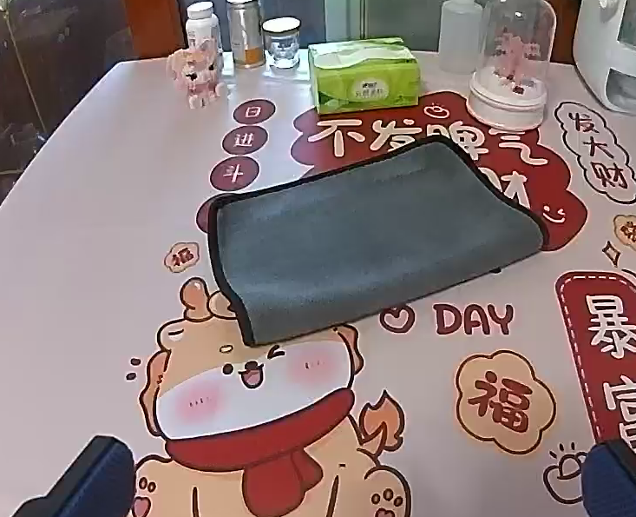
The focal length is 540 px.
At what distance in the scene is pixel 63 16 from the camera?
0.859 m

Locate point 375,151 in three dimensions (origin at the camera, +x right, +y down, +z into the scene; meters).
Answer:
(0.066, -0.125, 0.614)

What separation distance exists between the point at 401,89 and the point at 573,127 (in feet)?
0.787

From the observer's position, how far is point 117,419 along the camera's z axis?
0.393 meters

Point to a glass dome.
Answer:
(510, 67)

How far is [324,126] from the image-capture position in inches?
25.86

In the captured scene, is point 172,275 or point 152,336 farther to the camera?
point 172,275

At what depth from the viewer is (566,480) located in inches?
13.21

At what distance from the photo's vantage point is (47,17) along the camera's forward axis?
2.821 ft

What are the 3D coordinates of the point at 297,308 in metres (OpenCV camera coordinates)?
(-0.017, 0.039, 0.427)

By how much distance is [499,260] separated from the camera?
0.469m

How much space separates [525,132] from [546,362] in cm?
34.9

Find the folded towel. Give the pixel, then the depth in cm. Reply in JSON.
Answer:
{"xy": [368, 241], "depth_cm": 48.8}

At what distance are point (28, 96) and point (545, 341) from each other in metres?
1.084

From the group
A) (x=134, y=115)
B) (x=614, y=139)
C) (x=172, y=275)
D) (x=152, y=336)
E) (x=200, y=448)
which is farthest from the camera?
(x=134, y=115)

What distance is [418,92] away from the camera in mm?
709

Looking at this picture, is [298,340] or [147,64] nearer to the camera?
[298,340]

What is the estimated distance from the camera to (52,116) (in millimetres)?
1029

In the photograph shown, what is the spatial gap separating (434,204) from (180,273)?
0.255m
